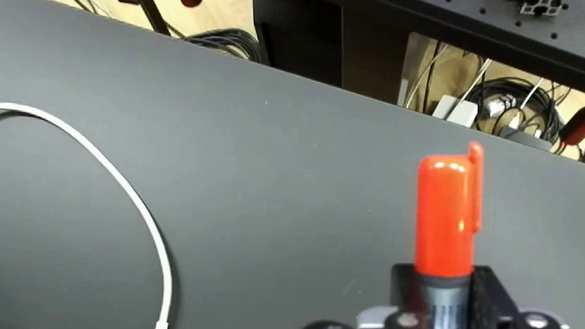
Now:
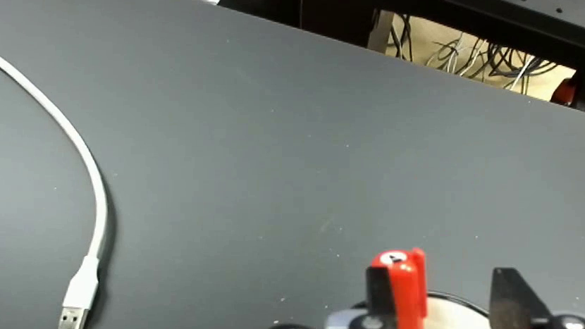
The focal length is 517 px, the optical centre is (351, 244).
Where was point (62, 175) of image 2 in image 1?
[135, 244]
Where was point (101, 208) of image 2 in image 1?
[167, 276]
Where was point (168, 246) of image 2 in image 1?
[220, 309]
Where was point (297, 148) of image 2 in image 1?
[326, 214]
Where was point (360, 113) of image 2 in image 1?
[384, 175]
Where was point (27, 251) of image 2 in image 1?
[114, 313]
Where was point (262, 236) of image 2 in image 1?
[296, 299]
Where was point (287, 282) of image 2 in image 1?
out of view
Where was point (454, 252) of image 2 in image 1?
hidden
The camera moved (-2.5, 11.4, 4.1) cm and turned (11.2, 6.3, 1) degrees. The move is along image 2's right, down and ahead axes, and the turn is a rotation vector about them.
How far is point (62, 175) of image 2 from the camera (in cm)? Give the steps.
Match in image 1: (135, 244)
Lens distortion: small
Without the rotation = (135, 244) rotated by (-11.2, -6.3, -1) degrees = (60, 354)
Shift in y = 354 - 175 = 179 px
Pixels from centre = 354 - 244 = 110 px
Depth = (focal length * move down - pixels from centre * move ahead) / shift = (517 * 11.4 - 110 * 4.1) / 179 = (5893.8 - 451) / 179 = 5442.8 / 179 = 30.4 cm
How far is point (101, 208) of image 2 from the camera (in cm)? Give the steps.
Match in image 1: (167, 276)
Lens distortion: small
Without the rotation = (167, 276) rotated by (-11.2, -6.3, -1) degrees = (94, 388)
Shift in y = 388 - 208 = 180 px
Pixels from centre = 388 - 244 = 144 px
Depth = (focal length * move down - pixels from centre * move ahead) / shift = (517 * 11.4 - 144 * 4.1) / 180 = (5893.8 - 590.4) / 180 = 5303.4 / 180 = 29.5 cm
